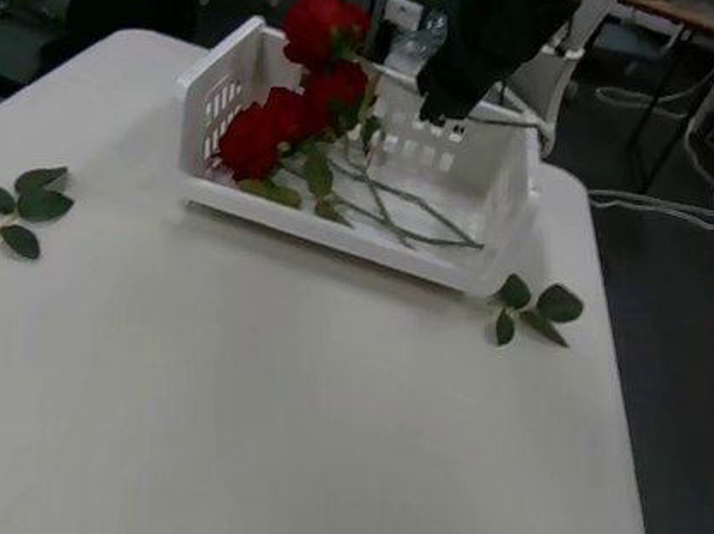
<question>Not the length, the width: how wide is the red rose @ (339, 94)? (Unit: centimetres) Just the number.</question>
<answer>6.9</answer>
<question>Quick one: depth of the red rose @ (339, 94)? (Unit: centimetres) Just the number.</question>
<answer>77.9</answer>
